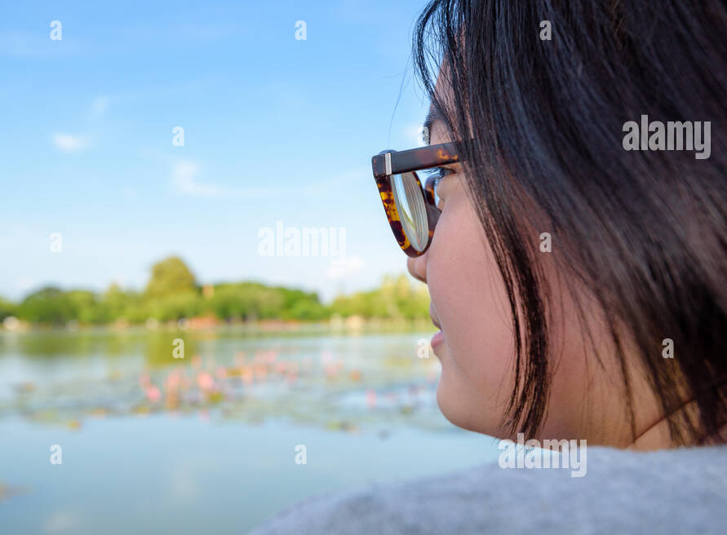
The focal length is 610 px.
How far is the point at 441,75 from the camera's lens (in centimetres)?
65

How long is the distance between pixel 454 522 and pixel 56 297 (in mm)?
10376

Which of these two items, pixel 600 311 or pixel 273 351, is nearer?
pixel 600 311

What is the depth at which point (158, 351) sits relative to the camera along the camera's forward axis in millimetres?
9218

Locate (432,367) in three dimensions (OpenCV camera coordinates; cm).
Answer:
(84, 126, 772)

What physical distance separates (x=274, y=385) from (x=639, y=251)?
6.11 metres

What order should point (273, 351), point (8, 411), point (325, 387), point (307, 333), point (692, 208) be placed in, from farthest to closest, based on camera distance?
1. point (307, 333)
2. point (273, 351)
3. point (325, 387)
4. point (8, 411)
5. point (692, 208)

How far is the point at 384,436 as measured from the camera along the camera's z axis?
455 cm

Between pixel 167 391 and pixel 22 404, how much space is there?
127 centimetres

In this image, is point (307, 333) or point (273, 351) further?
point (307, 333)

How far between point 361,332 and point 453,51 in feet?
41.4

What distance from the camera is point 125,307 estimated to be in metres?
9.71

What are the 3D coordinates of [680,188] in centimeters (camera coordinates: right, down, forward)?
(21, -5, 43)

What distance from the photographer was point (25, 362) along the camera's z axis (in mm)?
7975

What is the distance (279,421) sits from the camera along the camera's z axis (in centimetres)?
477

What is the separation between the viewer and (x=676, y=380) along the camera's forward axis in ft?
1.51

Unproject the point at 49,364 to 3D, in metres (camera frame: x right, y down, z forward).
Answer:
(-4.20, 1.31, 7.75)

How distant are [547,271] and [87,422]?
501 centimetres

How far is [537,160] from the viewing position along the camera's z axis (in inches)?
19.3

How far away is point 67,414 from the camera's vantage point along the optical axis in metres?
4.80

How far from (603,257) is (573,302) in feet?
0.24

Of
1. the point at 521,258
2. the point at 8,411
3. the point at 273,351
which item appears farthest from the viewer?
the point at 273,351

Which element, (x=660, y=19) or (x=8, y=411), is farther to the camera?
(x=8, y=411)
